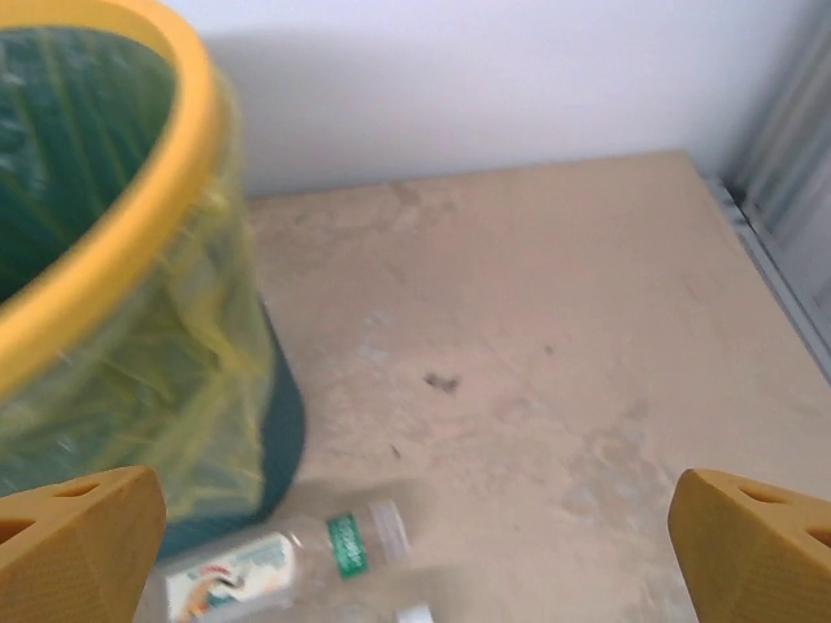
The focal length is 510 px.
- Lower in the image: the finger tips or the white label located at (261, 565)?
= The white label located at (261, 565).
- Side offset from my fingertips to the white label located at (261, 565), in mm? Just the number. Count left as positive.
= 97
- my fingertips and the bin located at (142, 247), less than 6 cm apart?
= No.
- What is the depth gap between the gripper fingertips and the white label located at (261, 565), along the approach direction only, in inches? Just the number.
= 5.6
